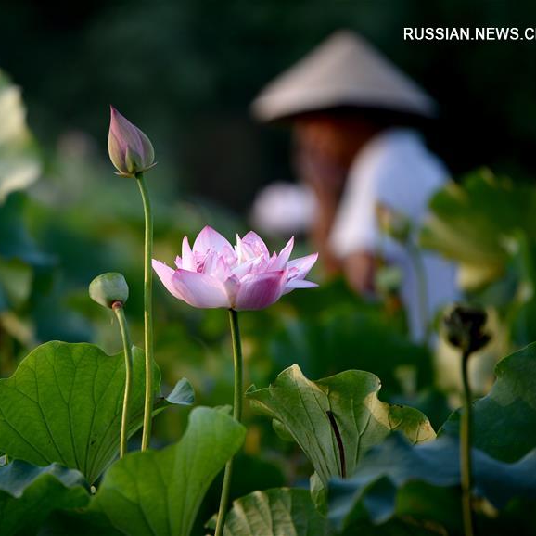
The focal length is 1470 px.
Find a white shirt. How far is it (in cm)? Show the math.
Location: (403, 194)
Opposite edges: (377, 134), (422, 337)
Size in the image = sqrt((422 - 377)^2 + (337 - 134)^2) = 208 px
Physical size ≈ 49.7 cm
Distance = focal length * physical size / size in the image = 1470 * 49.7 / 208 = 351.2 cm
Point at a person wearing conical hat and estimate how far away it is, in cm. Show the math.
Location: (363, 164)
Opposite edges: (321, 44), (421, 337)
Size in the image = sqrt((421 - 321)^2 + (337 - 44)^2) = 310 px
Physical size ≈ 87.2 cm
Distance = focal length * physical size / size in the image = 1470 * 87.2 / 310 = 413.5 cm
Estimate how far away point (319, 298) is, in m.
2.52
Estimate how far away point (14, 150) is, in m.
2.17
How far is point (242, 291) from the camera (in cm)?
155.6
